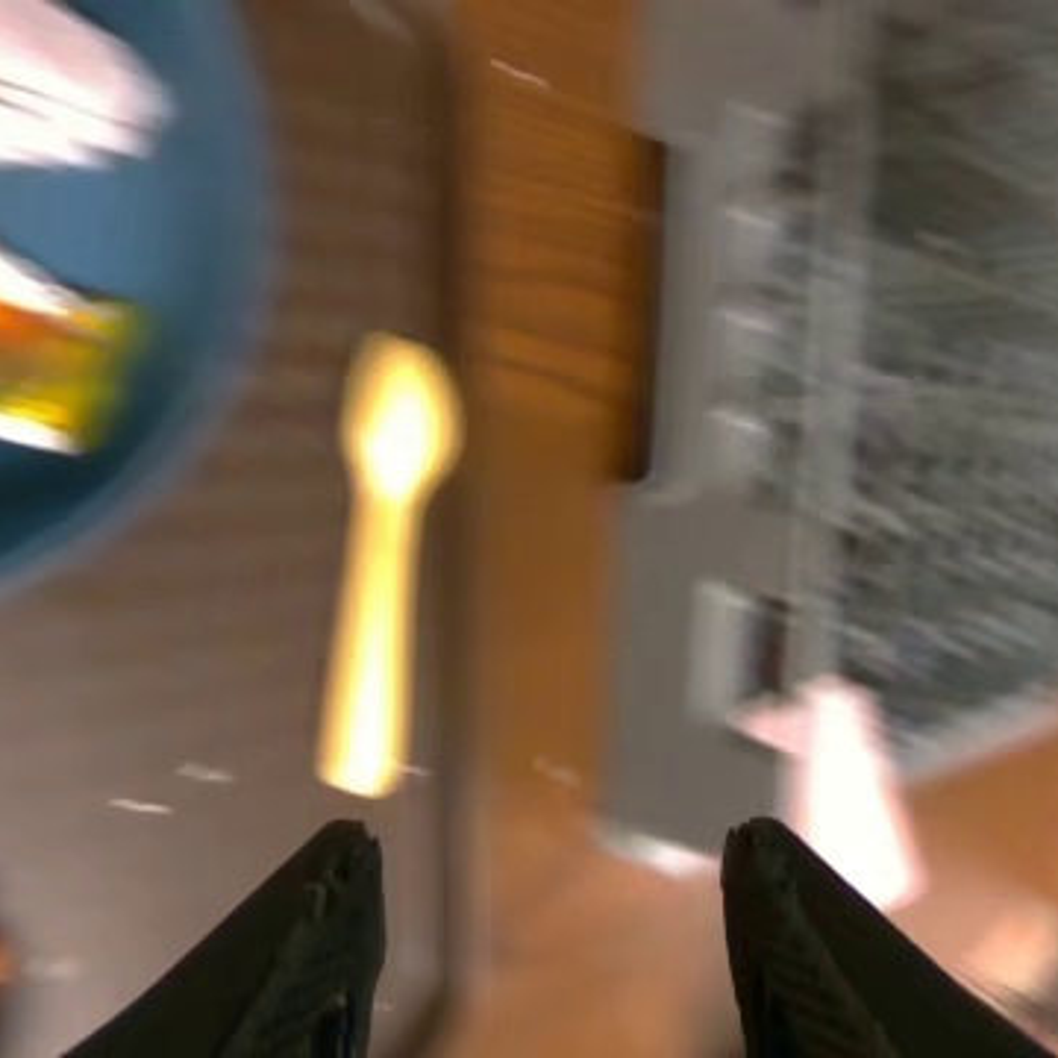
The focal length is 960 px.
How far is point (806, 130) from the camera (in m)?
0.35
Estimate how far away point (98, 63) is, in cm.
23.8
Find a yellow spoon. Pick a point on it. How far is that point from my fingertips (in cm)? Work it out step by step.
Where the fingertips would meet: pixel (535, 868), depth ~ 9.5 cm
Yellow spoon: pixel (398, 401), depth ~ 33.1 cm
Forward = object depth - fingertip depth = 33.1 - 9.5 = 23.6 cm
Right of the fingertips ~ -5.0 cm
Down from the fingertips ~ -7.8 cm
Straight-line distance = sqrt(forward**2 + right**2 + down**2) = sqrt(23.6**2 + (-5.0)**2 + (-7.8)**2) = 25.4 cm
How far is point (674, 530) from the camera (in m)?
0.40
